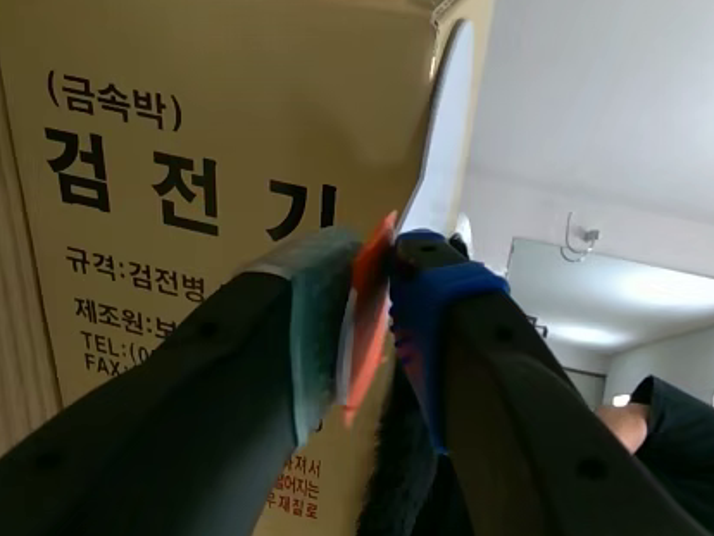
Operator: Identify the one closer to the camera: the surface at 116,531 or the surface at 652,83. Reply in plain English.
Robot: Closer: the surface at 116,531
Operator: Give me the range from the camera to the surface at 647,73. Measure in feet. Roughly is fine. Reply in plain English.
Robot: Depth: 5 ft.
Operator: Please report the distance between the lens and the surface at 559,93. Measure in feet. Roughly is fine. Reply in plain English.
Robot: That's 6 ft.
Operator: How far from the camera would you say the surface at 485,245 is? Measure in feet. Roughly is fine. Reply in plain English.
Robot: 8 ft from the camera.
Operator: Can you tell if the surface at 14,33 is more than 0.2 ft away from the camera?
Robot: Yes
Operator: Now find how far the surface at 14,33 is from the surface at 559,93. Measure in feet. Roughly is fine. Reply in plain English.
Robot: Roughly 6 ft.
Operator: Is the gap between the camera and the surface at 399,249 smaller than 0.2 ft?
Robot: No
